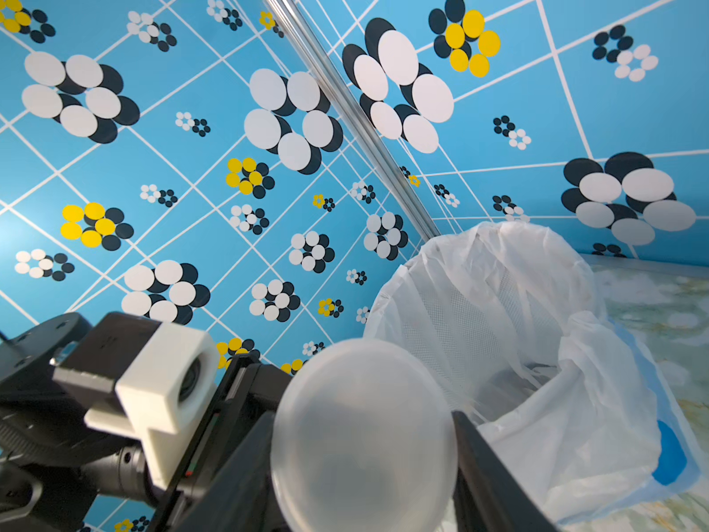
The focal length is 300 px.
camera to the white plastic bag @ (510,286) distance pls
Depth: 14.8 in.
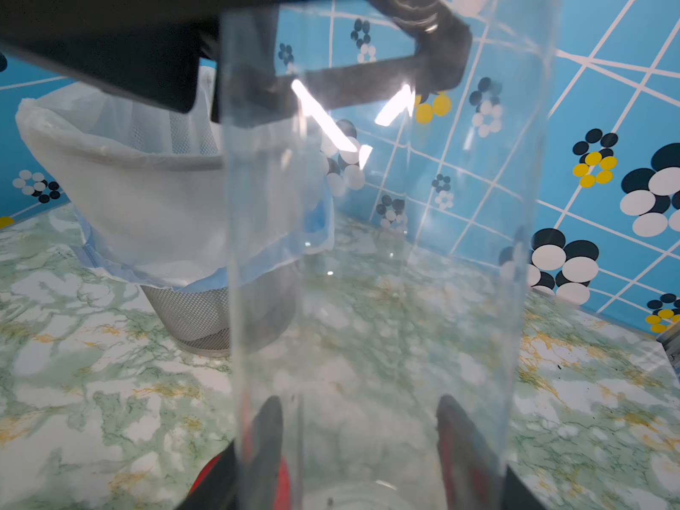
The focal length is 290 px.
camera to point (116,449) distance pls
Depth: 12.1 in.
